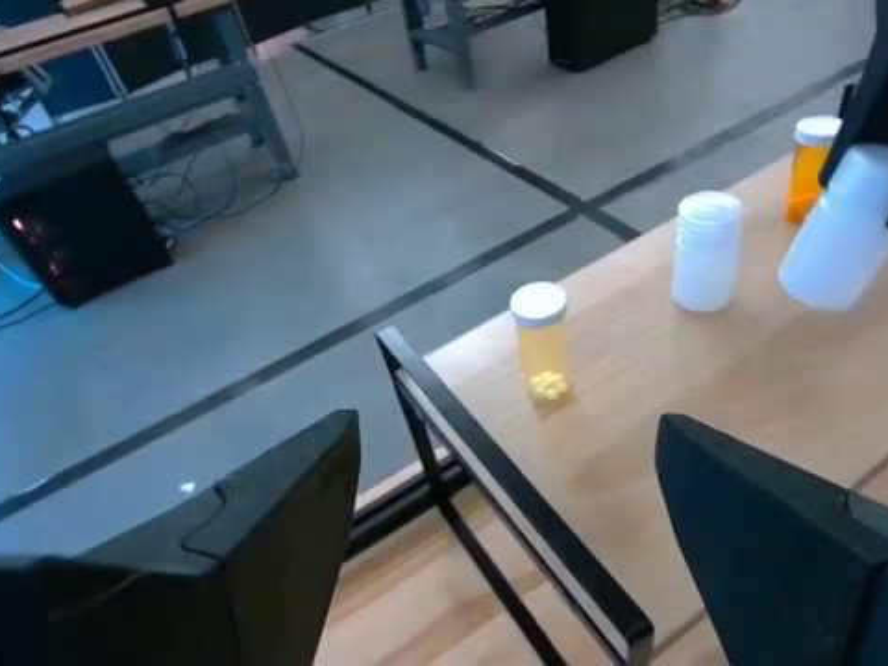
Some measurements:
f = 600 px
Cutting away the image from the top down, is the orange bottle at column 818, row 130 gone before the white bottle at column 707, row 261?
yes

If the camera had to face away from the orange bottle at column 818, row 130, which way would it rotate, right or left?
left

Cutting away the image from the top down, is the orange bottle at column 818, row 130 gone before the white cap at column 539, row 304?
yes

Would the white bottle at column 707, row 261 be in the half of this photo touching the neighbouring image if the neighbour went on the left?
no

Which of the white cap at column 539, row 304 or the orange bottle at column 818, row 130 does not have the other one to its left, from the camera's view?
the white cap

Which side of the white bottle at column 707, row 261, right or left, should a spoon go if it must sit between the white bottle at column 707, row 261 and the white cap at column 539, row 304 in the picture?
left

